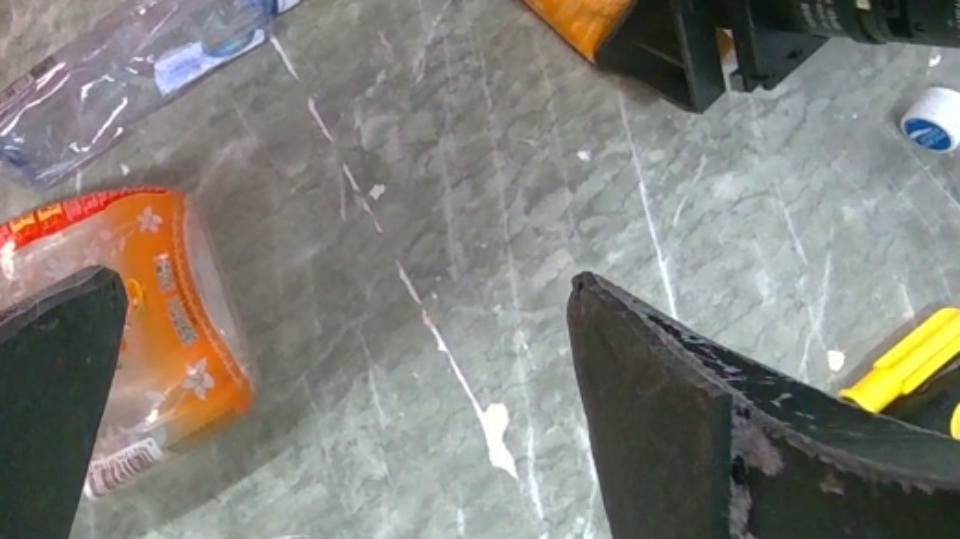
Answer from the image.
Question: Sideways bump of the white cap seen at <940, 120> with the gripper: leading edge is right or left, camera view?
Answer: right

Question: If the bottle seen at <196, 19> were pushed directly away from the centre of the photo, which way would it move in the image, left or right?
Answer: left

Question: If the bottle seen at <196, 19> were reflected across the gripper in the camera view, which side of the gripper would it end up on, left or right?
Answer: right

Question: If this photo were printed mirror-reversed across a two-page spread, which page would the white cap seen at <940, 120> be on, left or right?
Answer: left

